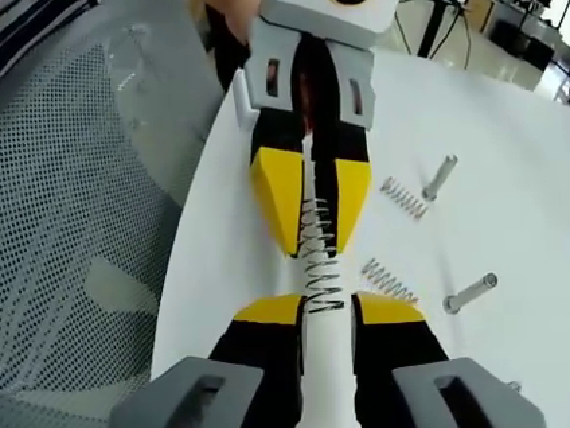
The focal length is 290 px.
A string stretched from the surface at (x=108, y=116) to the surface at (x=171, y=233) would measure 0.125m.
The surface at (x=192, y=168) lies at roughly 0.300m from the camera.
The camera is separated from the surface at (x=136, y=303) by 0.213m.
The distance from the camera to the surface at (x=171, y=233) comes out to 0.264m.
Between the surface at (x=377, y=224) and the surface at (x=136, y=303), the distance is 0.225m.
A straight line from the surface at (x=192, y=168) to the surface at (x=199, y=236) would be 0.100m long.
Of the surface at (x=108, y=116) and the surface at (x=149, y=158), the one farther from the camera is the surface at (x=149, y=158).
